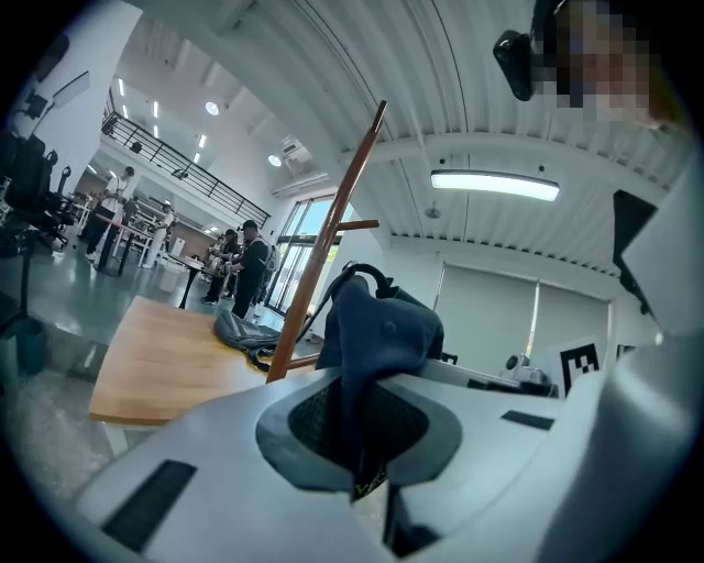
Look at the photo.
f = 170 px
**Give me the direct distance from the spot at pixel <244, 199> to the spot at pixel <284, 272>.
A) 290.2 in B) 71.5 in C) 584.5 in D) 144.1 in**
D

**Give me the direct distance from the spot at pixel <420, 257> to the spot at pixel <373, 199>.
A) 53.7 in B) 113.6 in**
A

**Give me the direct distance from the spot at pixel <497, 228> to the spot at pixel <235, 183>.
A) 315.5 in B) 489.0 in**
A

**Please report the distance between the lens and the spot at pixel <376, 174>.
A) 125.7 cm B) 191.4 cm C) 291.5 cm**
B

